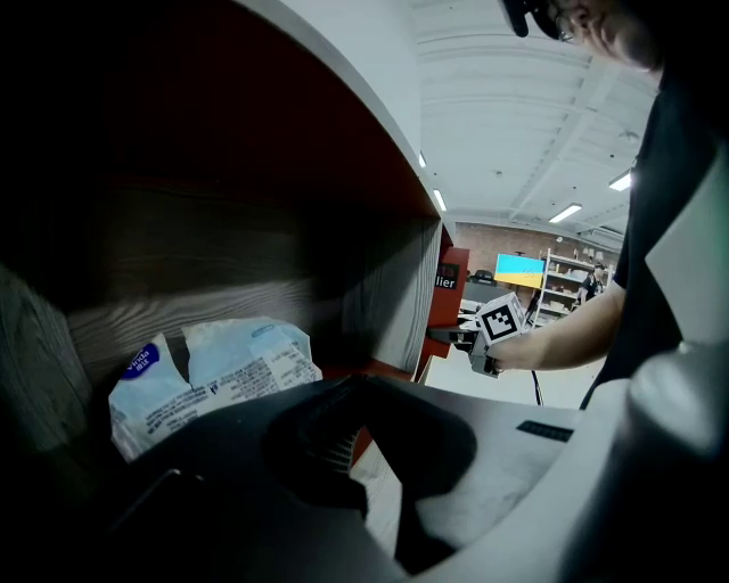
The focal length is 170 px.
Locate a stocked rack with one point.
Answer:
[570,289]

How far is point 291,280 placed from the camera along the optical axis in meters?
0.186

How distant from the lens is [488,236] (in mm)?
3919

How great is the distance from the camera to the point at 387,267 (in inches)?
8.86

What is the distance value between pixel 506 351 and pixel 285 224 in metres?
0.401

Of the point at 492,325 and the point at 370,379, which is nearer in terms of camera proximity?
the point at 370,379

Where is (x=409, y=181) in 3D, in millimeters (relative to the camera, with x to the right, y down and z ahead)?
(30, -73, 100)

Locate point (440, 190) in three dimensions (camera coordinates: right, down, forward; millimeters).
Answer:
(1794, -2405, 3548)

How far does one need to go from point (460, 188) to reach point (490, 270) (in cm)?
218.5

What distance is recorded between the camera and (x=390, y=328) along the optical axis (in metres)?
0.236

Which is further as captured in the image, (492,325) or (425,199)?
(492,325)

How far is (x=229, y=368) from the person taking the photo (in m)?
0.084

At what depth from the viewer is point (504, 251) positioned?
12.088 ft

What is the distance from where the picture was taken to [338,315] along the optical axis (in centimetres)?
27.2

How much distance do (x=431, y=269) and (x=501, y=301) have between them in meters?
0.177

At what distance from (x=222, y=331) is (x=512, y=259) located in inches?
205.81

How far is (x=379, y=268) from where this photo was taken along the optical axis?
23.2 centimetres

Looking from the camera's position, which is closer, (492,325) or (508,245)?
(492,325)
